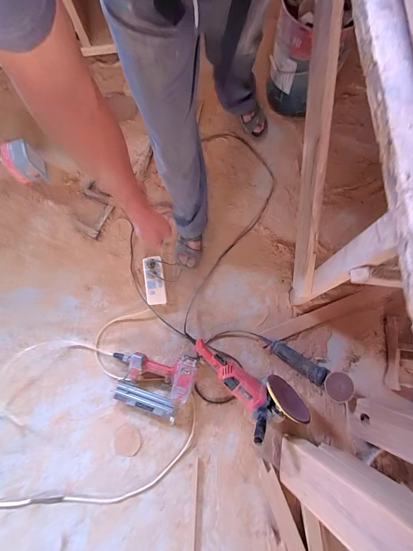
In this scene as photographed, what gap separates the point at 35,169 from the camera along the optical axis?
1144 millimetres

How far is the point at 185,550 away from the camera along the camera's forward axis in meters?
0.866

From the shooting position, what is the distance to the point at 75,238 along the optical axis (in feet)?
3.707

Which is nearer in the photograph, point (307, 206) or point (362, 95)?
point (307, 206)

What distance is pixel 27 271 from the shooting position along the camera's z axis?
3.649ft

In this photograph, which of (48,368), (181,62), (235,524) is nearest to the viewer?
(181,62)

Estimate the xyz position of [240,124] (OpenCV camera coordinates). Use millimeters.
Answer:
(153, -688, 1190)

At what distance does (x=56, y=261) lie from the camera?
1.123 m

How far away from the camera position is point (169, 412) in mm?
916

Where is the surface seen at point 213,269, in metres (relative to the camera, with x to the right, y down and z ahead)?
(0.027, -0.023, 1.091)

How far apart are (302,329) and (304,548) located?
68.3 cm

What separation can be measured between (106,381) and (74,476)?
0.326 m

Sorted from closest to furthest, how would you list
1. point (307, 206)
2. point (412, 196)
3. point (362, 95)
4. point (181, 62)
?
point (412, 196)
point (181, 62)
point (307, 206)
point (362, 95)

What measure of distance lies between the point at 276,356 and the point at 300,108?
3.564ft

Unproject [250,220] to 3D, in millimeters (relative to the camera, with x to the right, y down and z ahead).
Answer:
(190, -236, 1118)

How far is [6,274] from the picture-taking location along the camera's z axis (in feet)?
3.601

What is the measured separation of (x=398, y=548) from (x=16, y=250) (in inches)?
59.02

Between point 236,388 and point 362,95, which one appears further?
point 362,95

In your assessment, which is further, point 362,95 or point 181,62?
point 362,95

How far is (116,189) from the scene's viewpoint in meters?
0.440

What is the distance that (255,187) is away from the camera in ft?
3.811

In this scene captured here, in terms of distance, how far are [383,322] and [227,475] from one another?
32.53 inches

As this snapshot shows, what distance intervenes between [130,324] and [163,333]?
0.136 meters
